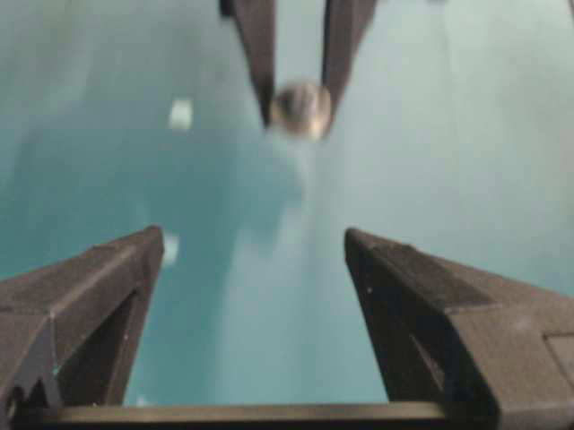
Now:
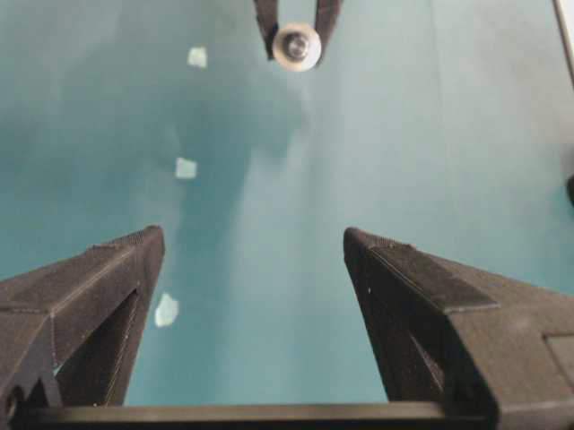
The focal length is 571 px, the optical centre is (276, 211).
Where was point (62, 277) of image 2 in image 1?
on the gripper
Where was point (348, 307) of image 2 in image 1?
hidden
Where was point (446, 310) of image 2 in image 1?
on the gripper
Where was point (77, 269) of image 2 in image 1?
on the gripper
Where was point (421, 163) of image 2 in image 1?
[435, 227]
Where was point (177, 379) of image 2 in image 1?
out of view
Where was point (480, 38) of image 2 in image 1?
[499, 76]
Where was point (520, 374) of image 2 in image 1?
on the gripper
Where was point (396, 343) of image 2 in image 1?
on the gripper
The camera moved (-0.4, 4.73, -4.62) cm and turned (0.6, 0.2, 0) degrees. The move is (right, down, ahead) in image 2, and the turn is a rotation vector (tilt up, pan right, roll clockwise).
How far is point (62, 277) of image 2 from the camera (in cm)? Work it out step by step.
Same point in image 1: it moves with the camera, so can't triangulate
Depth ≈ 10.1 cm
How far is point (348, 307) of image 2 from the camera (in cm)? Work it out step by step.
Same point in image 1: hidden, so can't triangulate
Depth ≈ 33.7 cm
